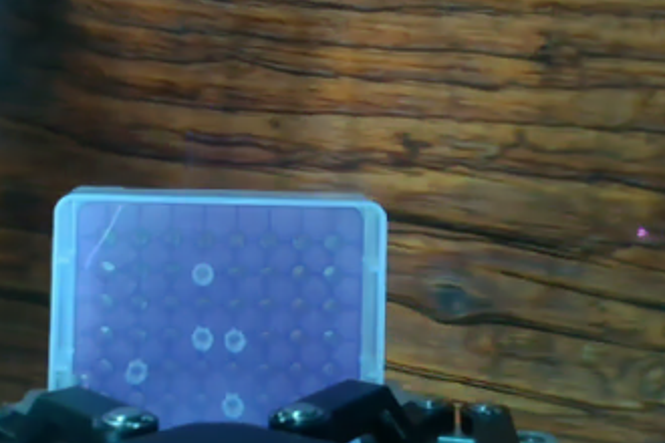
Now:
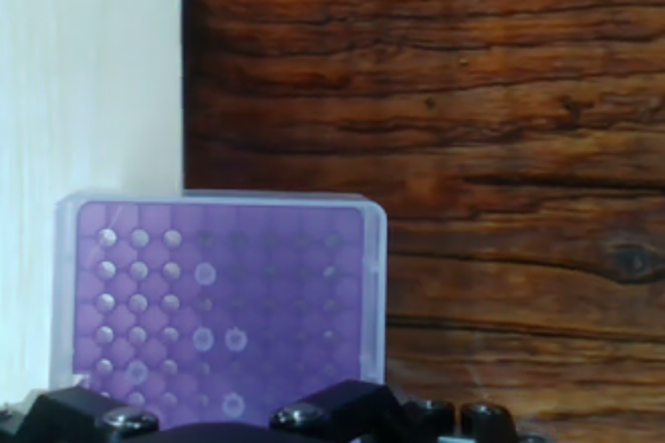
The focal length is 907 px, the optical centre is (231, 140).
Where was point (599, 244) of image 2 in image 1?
[423, 282]
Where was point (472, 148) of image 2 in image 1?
[310, 172]
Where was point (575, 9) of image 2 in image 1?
[427, 49]
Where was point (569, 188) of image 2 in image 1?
[400, 223]
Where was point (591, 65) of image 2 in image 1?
[436, 106]
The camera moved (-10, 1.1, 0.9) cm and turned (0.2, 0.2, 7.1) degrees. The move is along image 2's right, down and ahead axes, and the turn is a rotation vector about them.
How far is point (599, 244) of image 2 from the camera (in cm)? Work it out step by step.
Same point in image 1: (423, 282)
Lens distortion: small
Corrected for the turn = (423, 282) rotated by (-0.2, -0.2, -7.1) degrees = (436, 261)
Disparity in x = 436 - 599 = -163 px
Pixels from centre = 436 - 231 = 205 px
Depth = (focal length · move right - pixels from centre · move ahead) / disparity = (907 · (-10) - 205 · 0.9) / (-163) = (-9070 - 184.5) / (-163) = -9254.5 / (-163) = 56.8 cm
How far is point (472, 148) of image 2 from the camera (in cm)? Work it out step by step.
Same point in image 1: (310, 172)
Lens distortion: small
Corrected for the turn = (310, 172) rotated by (-0.2, -0.2, -7.1) degrees = (310, 165)
Disparity in x = 310 - 472 = -162 px
Pixels from centre = 310 - 231 = 79 px
Depth = (focal length · move right - pixels from centre · move ahead) / disparity = (907 · (-10) - 79 · 0.9) / (-162) = (-9070 - 71.1) / (-162) = -9141.1 / (-162) = 56.4 cm
